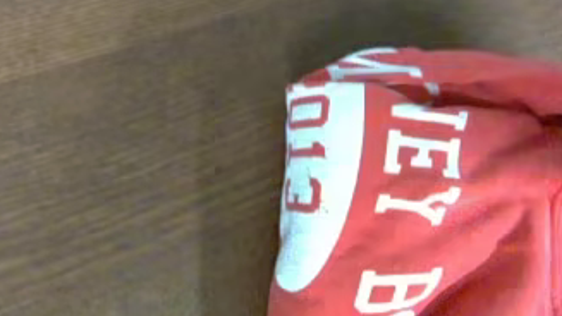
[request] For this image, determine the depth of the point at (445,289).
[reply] About 0.278m
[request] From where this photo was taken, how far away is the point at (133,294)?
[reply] About 0.272m
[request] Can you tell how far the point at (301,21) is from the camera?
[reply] About 0.321m
